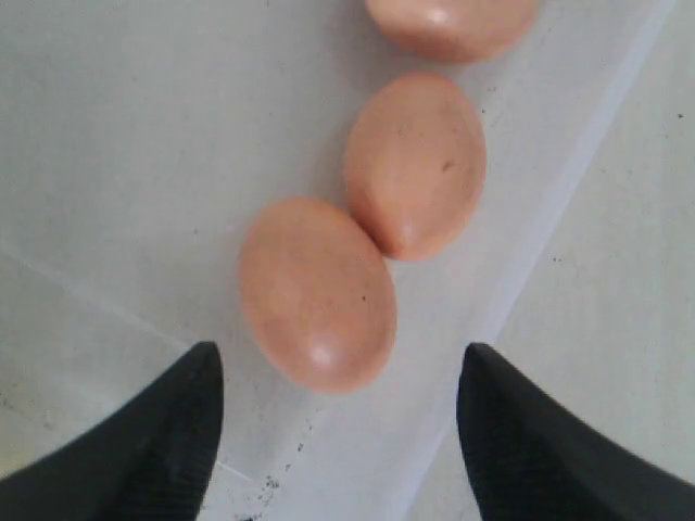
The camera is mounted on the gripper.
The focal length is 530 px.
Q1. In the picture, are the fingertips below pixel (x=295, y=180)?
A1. yes

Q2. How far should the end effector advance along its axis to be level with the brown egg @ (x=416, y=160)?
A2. 42 millimeters

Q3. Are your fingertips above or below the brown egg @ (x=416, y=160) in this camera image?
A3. below

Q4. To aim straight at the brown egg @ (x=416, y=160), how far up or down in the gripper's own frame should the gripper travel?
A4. up: 41 millimeters

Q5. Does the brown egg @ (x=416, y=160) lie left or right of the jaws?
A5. right

